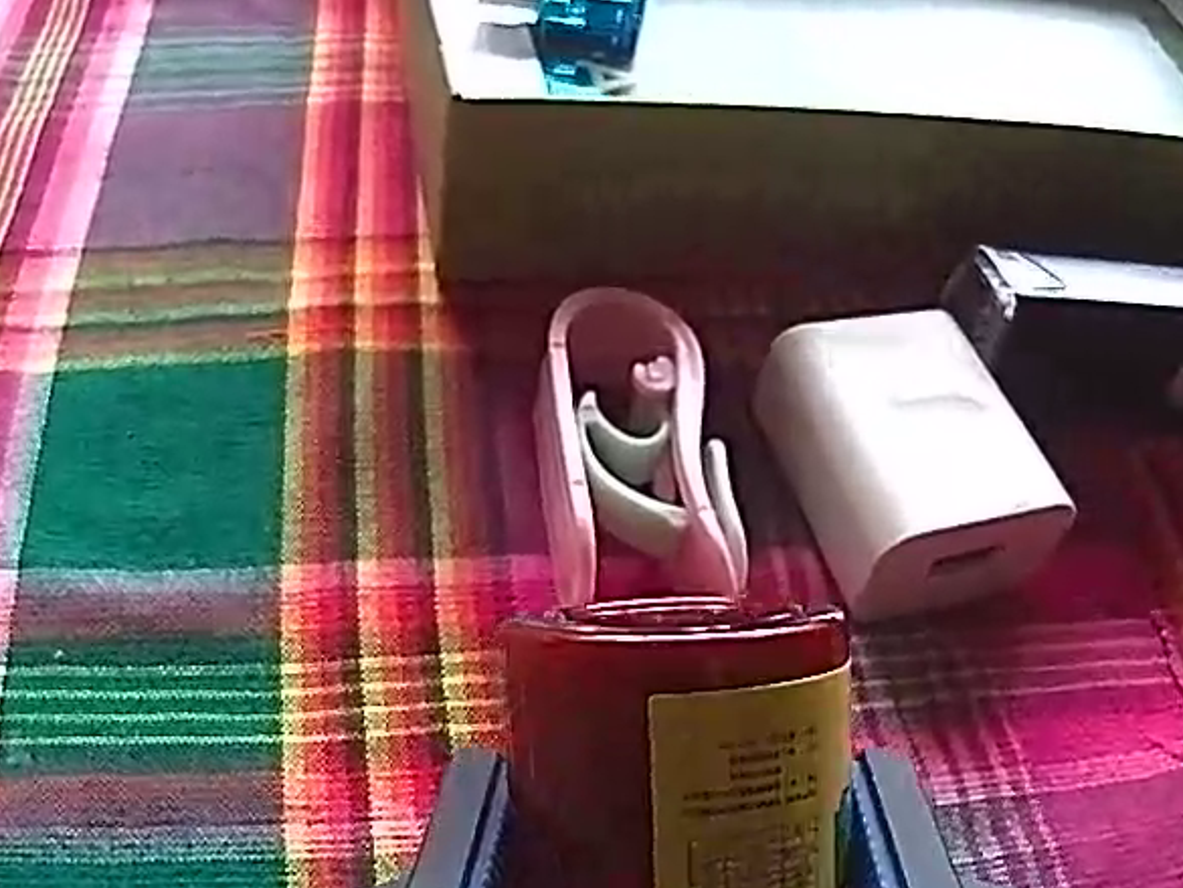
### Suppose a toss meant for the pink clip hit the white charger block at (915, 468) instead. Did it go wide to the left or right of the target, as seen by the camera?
right

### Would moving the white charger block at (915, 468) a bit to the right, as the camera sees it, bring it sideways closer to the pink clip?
no

